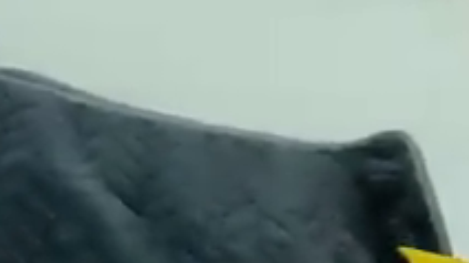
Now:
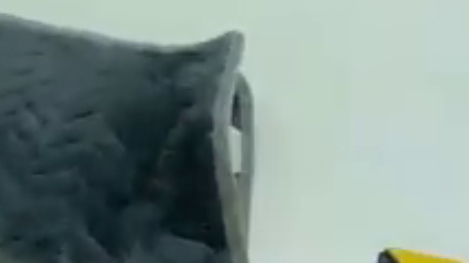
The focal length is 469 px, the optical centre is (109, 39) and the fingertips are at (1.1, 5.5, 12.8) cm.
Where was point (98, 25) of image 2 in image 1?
[120, 90]
